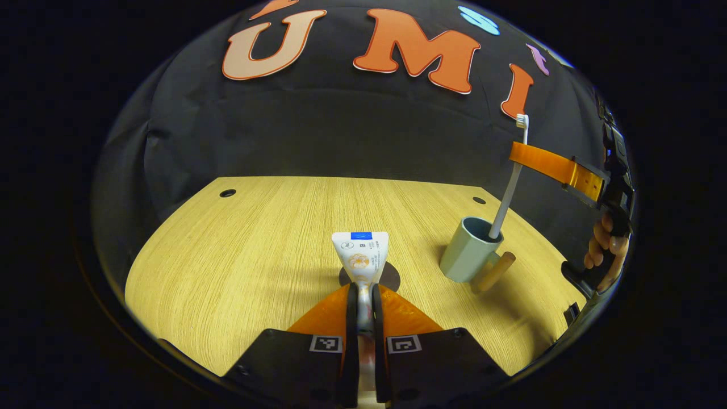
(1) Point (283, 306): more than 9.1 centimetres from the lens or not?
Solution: Yes.
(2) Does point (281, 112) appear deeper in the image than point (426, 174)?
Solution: No.
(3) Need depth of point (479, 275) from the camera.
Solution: 24.6 centimetres.
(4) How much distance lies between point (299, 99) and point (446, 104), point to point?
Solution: 42.8 centimetres.
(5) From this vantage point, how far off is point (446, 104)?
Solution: 42.6 centimetres.
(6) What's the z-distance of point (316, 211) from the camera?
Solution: 38.3 centimetres.
